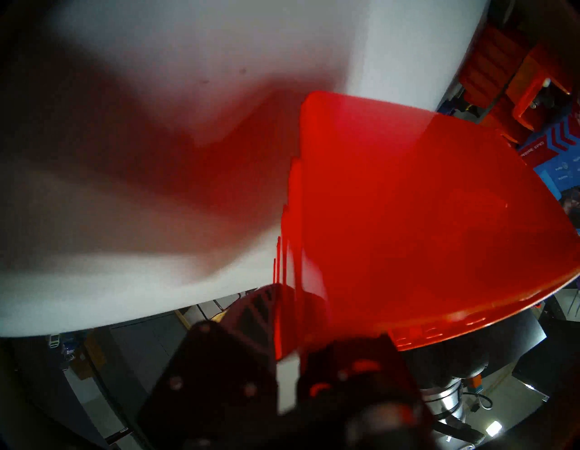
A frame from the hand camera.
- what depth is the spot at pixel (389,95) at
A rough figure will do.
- 0.17 meters
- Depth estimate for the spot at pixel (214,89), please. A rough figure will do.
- 0.06 meters
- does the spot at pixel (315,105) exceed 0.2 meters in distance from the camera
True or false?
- false
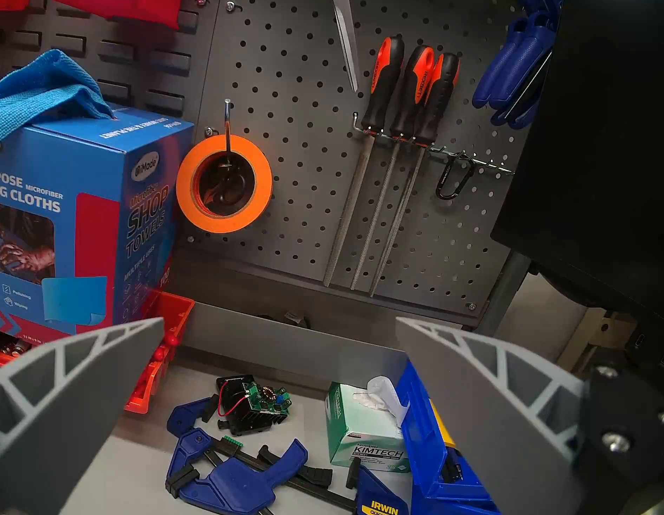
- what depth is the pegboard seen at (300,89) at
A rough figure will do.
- 0.40 meters
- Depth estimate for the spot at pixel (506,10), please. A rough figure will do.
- 0.37 meters
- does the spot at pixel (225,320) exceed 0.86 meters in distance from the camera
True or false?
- false
